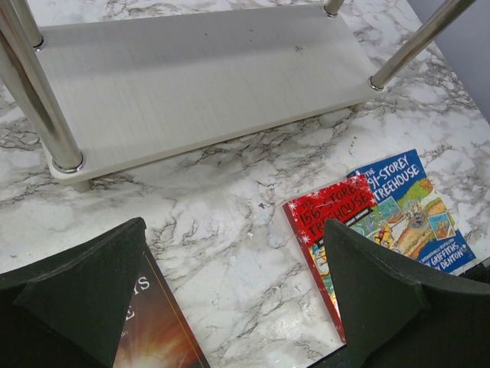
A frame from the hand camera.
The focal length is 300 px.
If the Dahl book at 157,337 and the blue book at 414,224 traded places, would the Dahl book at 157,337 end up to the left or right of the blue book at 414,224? right
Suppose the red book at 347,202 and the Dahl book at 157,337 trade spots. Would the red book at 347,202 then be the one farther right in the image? no
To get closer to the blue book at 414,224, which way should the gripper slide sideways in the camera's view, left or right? right
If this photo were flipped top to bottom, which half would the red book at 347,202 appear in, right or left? right
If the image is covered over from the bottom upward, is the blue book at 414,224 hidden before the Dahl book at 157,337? no
